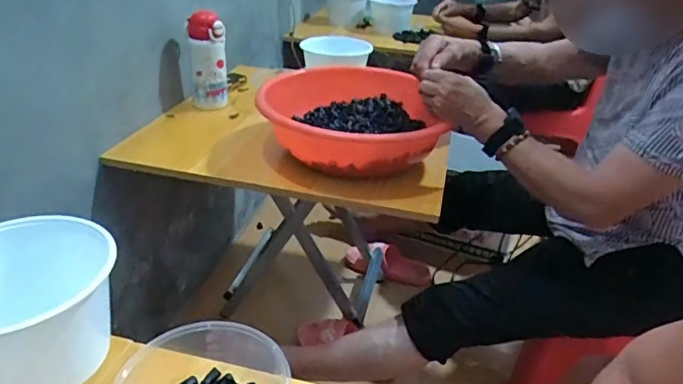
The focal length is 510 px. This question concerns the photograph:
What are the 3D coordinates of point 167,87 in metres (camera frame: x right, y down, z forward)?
(-0.360, -0.216, 1.051)

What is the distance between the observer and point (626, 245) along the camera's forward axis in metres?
0.806

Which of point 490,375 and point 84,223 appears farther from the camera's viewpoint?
point 490,375

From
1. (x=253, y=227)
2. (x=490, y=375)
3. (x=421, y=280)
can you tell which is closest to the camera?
(x=490, y=375)

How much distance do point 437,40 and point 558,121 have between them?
1220 millimetres

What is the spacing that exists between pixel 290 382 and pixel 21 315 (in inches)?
9.53

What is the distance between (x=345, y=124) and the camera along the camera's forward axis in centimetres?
92.4

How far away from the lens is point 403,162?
82.2 cm

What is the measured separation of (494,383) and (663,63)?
76.5 cm

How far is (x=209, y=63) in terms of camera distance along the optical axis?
101.6 cm

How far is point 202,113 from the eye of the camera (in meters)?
1.053

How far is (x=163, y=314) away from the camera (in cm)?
114.2

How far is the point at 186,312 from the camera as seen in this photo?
1189 mm

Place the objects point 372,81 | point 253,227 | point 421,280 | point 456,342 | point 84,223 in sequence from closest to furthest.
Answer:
point 84,223
point 456,342
point 372,81
point 421,280
point 253,227

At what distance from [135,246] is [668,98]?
1.022 m

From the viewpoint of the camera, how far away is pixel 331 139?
0.760 meters

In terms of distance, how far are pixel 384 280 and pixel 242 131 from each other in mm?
585

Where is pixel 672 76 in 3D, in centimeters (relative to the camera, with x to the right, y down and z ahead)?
(45.2, -15.7, 69.5)

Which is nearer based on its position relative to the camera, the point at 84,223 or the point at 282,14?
the point at 84,223

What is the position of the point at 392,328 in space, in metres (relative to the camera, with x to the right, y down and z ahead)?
(0.094, 0.249, 0.932)

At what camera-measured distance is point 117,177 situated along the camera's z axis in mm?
1033

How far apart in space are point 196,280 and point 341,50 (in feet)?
2.081

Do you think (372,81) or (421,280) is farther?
(421,280)
